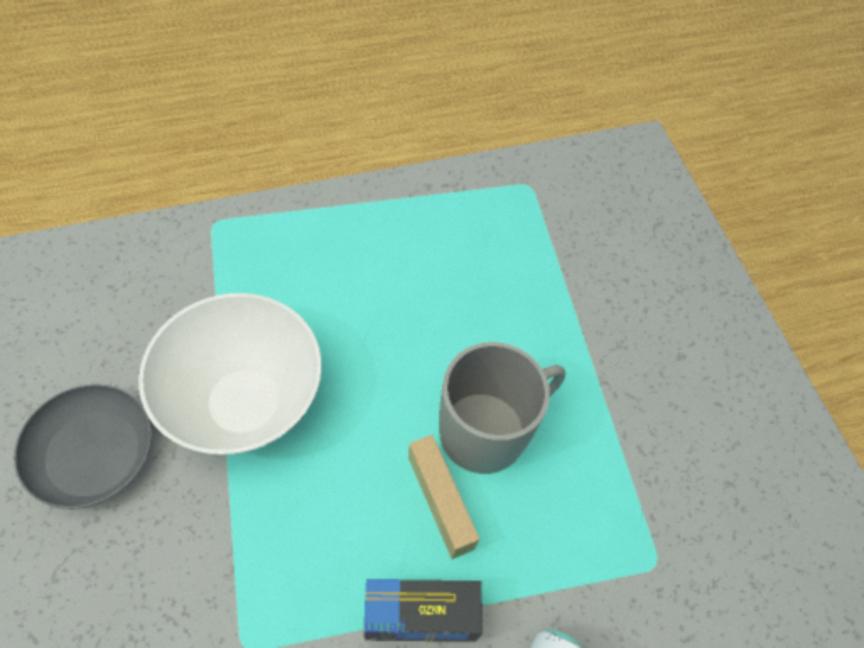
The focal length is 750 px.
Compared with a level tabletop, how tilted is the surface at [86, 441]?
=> Around 0 degrees.
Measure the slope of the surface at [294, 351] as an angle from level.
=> Around 58 degrees.
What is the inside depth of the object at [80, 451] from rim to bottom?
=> Around 2.3 centimeters.
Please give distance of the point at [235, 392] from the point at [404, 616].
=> Around 26.8 centimeters.
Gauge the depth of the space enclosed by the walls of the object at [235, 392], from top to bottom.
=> Around 6.7 centimeters.
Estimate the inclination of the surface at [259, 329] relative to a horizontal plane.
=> Around 57 degrees.
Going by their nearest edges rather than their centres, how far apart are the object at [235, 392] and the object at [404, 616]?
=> Around 13.5 centimeters.
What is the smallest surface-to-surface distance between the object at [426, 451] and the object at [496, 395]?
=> Around 0.9 centimeters.
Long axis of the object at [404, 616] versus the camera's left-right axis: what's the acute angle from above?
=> Around 0 degrees.
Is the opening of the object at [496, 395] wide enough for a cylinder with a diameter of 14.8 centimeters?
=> No.
